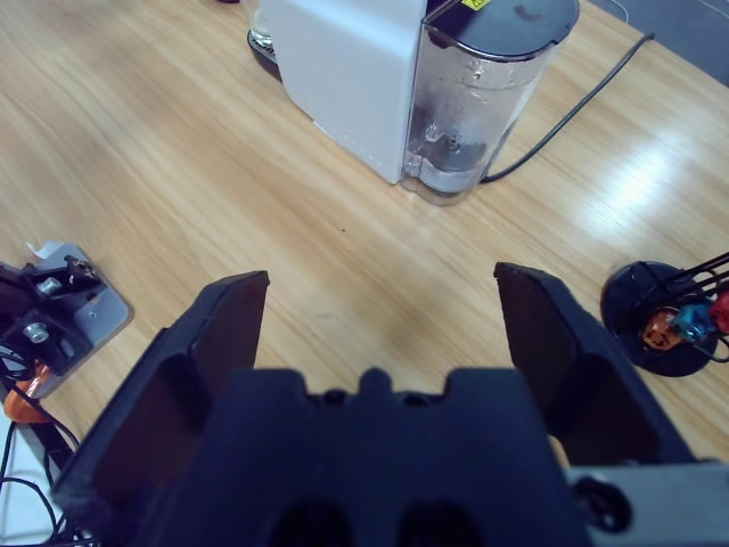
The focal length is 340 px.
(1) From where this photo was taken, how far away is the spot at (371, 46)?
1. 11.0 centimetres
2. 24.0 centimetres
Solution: 2
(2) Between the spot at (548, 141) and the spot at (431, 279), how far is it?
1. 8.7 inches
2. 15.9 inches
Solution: 1
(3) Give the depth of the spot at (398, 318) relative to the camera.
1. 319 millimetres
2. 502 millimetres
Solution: 1
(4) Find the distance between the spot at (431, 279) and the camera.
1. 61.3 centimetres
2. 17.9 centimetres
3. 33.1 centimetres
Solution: 3
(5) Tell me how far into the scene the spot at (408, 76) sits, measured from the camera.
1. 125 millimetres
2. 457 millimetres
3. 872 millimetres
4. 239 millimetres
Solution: 4
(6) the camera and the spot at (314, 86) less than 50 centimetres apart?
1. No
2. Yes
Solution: 2
